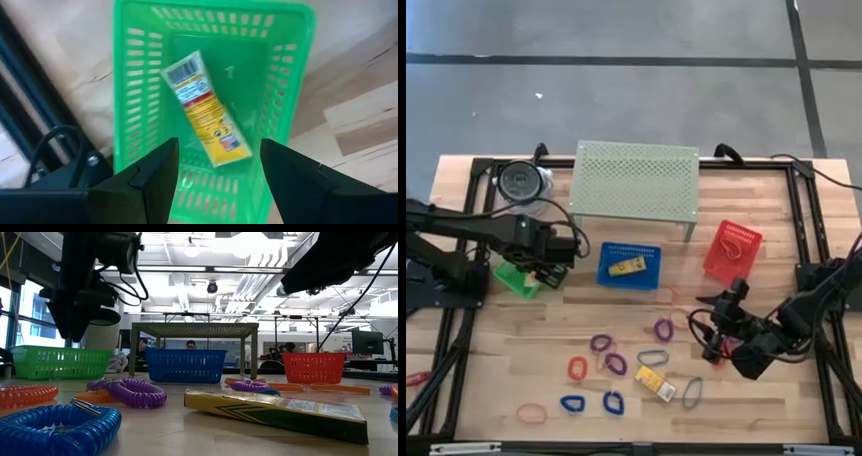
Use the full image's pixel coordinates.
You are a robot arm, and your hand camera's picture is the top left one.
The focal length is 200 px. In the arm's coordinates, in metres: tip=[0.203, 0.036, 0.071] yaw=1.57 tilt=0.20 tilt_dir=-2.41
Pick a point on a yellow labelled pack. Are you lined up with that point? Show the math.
Yellow labelled pack: at (205, 108)
Spot straight below the gripper: (222, 124)
Error right in the image ≈ -0.013 m
Error up in the image ≈ 0.012 m
Image right, in the arm's axes = (cos(yaw), sin(yaw)) = (cos(1.57), sin(1.57)) = (0.001, 1.000)
Image up, in the arm's axes = (-sin(yaw), cos(yaw)) = (-1.000, 0.001)
Move = error right × image right + error up × image up = -0.013 × (0.001, 1.000) + 0.012 × (-1.000, 0.001) = (-0.012, -0.013) m
Goal = tip + move = (0.203, 0.036) + (-0.012, -0.013) = (0.191, 0.023) m
Length of the move = √((-0.012)² + (-0.013)²) = 0.018 m
Lined up (within 0.02 m)? 0.018 < 0.02, so yes
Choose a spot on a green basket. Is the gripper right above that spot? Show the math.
Green basket: at (211, 37)
Spot straight below the gripper: (222, 124)
Error right in the image ≈ -0.010 m
Error up in the image ≈ 0.068 m
Image right, in the arm's axes = (cos(yaw), sin(yaw)) = (cos(1.57), sin(1.57)) = (0.001, 1.000)
Image up, in the arm's axes = (-sin(yaw), cos(yaw)) = (-1.000, 0.001)
Move = error right × image right + error up × image up = -0.010 × (0.001, 1.000) + 0.068 × (-1.000, 0.001) = (-0.068, -0.010) m
Goal = tip + move = (0.203, 0.036) + (-0.068, -0.010) = (0.135, 0.026) m
Length of the move = √((-0.068)² + (-0.010)²) = 0.069 m
Lined up (within 0.02 m)? 0.069 ≥ 0.02, so no
